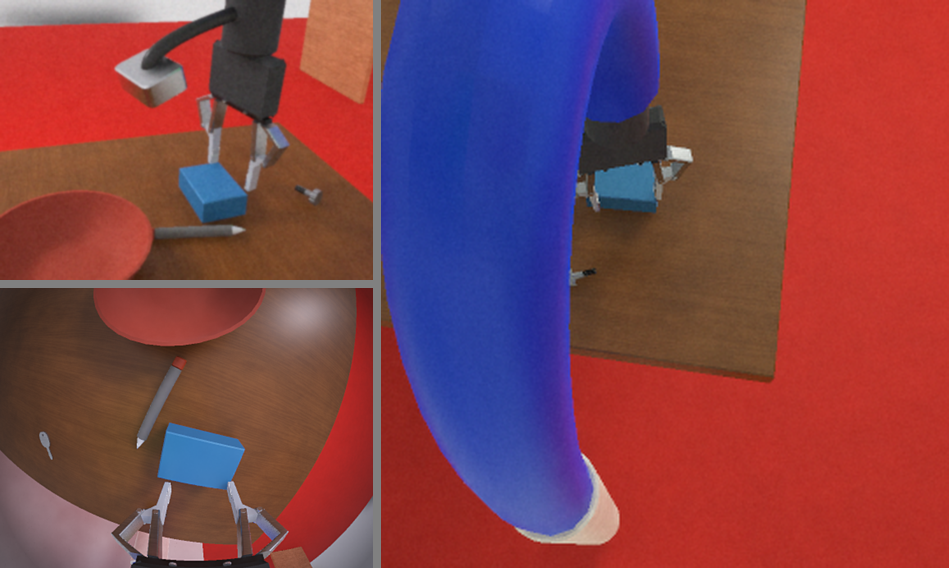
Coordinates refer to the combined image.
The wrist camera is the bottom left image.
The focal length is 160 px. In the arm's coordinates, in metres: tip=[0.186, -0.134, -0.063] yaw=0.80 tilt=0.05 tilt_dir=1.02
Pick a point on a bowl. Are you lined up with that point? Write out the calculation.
Bowl: at (177, 303)
Going straight down, the gripper lands at: (198, 472)
Error right in the picture ≈ -0.018 m
Error up in the picture ≈ 0.190 m
Picture right, in the arm's axes = (cos(yaw), sin(yaw)) = (cos(0.80), sin(0.80)) = (0.697, 0.717)
Picture up, in the arm's axes = (-sin(yaw), cos(yaw)) = (-0.717, 0.697)
Move = error right × picture right + error up × picture up = -0.018 × (0.697, 0.717) + 0.190 × (-0.717, 0.697) = (-0.149, 0.120) m
Target = tip + move = (0.186, -0.134) + (-0.149, 0.120) = (0.037, -0.014) m
Distance to move = √((-0.149)² + 0.120²) = 0.191 m
Lined up (within 0.02 m)? 0.191 ≥ 0.02, so no
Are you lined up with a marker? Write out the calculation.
Marker: at (160, 399)
Going straight down, the gripper lands at: (198, 472)
Error right in the picture ≈ -0.035 m
Error up in the picture ≈ 0.092 m
Picture right, in the arm's axes = (cos(yaw), sin(yaw)) = (cos(0.80), sin(0.80)) = (0.697, 0.717)
Picture up, in the arm's axes = (-sin(yaw), cos(yaw)) = (-0.717, 0.697)
Move = error right × picture right + error up × picture up = -0.035 × (0.697, 0.717) + 0.092 × (-0.717, 0.697) = (-0.090, 0.039) m
Target = tip + move = (0.186, -0.134) + (-0.090, 0.039) = (0.096, -0.095) m
Distance to move = √((-0.090)² + 0.039²) = 0.098 m
Lined up (within 0.02 m)? 0.098 ≥ 0.02, so no
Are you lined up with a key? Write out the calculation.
Key: at (46, 442)
Going straight down, the gripper lands at: (198, 472)
Error right in the picture ≈ -0.234 m
Error up in the picture ≈ 0.042 m
Picture right, in the arm's axes = (cos(yaw), sin(yaw)) = (cos(0.80), sin(0.80)) = (0.697, 0.717)
Picture up, in the arm's axes = (-sin(yaw), cos(yaw)) = (-0.717, 0.697)
Move = error right × picture right + error up × picture up = -0.234 × (0.697, 0.717) + 0.042 × (-0.717, 0.697) = (-0.193, -0.139) m
Target = tip + move = (0.186, -0.134) + (-0.193, -0.139) = (-0.007, -0.273) m
Distance to move = √((-0.193)² + (-0.139)²) = 0.238 m
Lined up (within 0.02 m)? 0.238 ≥ 0.02, so no
